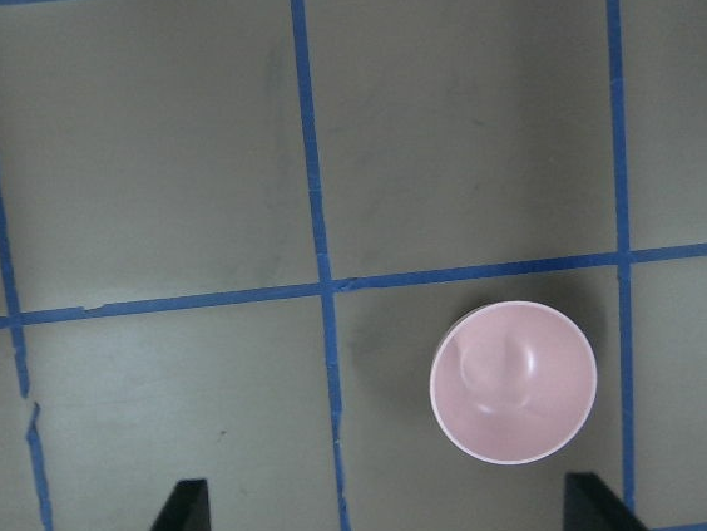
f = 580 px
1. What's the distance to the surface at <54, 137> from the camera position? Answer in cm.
I'd say 43.8 cm.
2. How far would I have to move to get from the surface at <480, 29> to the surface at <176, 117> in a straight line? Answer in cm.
My estimate is 24.0 cm.
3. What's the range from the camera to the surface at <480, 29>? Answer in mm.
446 mm, roughly.
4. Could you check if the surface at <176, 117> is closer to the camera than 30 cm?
No
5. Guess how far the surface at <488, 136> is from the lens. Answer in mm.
Its depth is about 454 mm.
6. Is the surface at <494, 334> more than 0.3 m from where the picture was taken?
Yes
